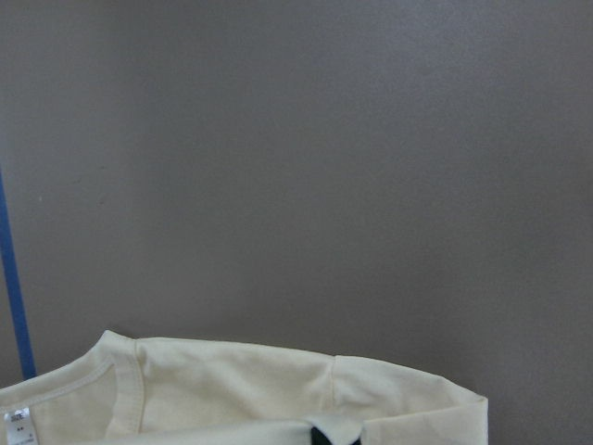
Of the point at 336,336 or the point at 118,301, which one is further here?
the point at 118,301

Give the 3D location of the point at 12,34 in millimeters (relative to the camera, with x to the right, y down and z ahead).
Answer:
(-188, -123, 280)

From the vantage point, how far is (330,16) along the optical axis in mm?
232

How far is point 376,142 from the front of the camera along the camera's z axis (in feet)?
0.736

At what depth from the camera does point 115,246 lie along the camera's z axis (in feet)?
0.841

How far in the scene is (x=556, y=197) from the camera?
20.4 centimetres

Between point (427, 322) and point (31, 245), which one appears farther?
point (31, 245)

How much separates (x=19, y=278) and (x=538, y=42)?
32.5 cm

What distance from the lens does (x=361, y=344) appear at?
22.1 cm

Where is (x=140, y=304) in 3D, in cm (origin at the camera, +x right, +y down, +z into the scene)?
(-9.2, 4.9, 25.1)

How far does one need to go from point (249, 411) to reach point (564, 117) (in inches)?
8.56

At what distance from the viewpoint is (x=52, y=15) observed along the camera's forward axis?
27.3 centimetres

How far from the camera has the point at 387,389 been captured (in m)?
0.213

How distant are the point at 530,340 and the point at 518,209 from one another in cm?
6.3

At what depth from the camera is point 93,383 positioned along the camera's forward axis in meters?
0.254

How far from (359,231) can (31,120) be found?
0.221 m

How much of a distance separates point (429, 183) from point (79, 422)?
244mm

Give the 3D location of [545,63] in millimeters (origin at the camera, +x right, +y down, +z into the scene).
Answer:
(120, -77, 207)

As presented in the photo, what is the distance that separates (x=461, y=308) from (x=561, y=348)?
0.047 meters

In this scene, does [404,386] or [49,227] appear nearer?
[404,386]

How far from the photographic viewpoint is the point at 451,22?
218 mm
